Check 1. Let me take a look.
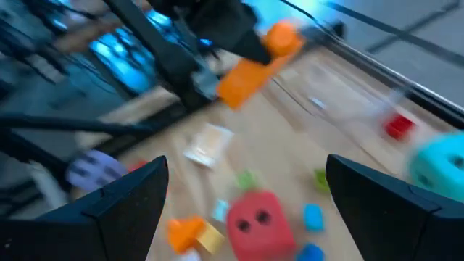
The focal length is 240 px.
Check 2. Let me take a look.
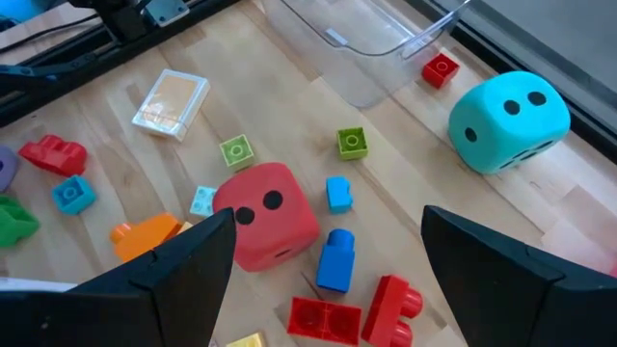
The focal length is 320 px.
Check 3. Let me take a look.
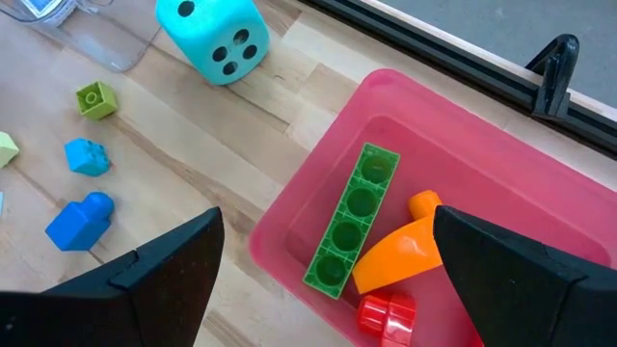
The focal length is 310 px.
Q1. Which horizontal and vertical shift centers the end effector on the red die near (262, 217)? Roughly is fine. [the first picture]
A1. Right 3 centimeters, down 16 centimeters.

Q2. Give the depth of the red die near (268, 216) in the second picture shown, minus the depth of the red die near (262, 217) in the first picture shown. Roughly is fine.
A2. -4 centimeters.

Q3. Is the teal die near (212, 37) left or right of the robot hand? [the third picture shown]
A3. Left.

